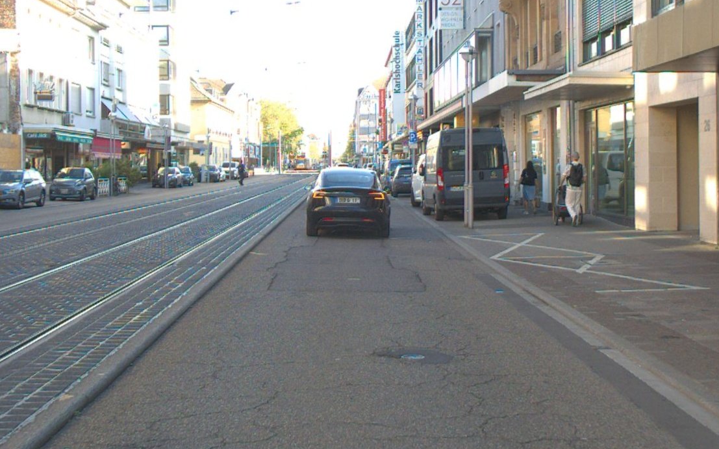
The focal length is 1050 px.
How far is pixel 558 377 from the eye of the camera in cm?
755

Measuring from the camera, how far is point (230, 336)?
9368mm

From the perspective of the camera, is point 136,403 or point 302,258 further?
point 302,258

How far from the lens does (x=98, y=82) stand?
231ft

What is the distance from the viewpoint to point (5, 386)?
694 cm

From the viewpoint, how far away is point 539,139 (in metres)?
38.0

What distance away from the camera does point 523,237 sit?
20925 millimetres

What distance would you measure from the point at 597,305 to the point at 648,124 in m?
12.6

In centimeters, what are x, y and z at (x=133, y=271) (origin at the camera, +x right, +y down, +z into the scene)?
(-302, 60, 1407)

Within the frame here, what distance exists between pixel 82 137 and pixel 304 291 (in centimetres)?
4946

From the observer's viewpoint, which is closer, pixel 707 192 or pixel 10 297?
pixel 10 297

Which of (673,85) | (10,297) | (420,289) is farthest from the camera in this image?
(673,85)

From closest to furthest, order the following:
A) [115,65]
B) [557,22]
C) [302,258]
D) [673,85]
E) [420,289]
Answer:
1. [420,289]
2. [302,258]
3. [673,85]
4. [557,22]
5. [115,65]

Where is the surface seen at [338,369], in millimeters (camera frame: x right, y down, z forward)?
(-154, 1030, 7894)

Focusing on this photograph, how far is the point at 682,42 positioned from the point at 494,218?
39.4 feet

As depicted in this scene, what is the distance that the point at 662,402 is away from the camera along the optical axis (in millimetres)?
6827

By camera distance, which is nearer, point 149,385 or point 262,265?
point 149,385

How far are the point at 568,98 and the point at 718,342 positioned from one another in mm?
21990

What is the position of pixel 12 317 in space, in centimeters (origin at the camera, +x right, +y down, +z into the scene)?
(-322, 82, 982)

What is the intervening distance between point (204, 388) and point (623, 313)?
500cm

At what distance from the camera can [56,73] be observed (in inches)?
2345

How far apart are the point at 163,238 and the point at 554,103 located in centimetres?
1640

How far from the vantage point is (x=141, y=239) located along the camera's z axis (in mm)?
19928
